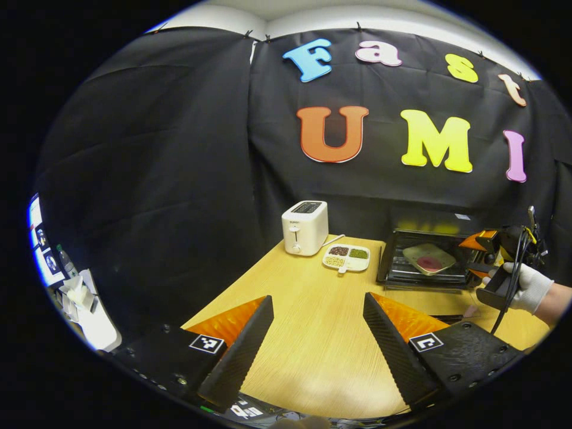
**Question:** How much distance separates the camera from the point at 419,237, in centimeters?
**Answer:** 35.5cm

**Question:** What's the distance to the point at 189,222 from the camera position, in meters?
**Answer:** 0.700m

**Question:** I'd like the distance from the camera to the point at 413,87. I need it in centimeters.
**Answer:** 50.6cm

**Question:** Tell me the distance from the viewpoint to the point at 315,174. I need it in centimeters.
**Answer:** 79.6cm

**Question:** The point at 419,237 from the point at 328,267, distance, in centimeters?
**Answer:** 30.1cm

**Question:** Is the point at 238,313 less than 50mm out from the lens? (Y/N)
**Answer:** N

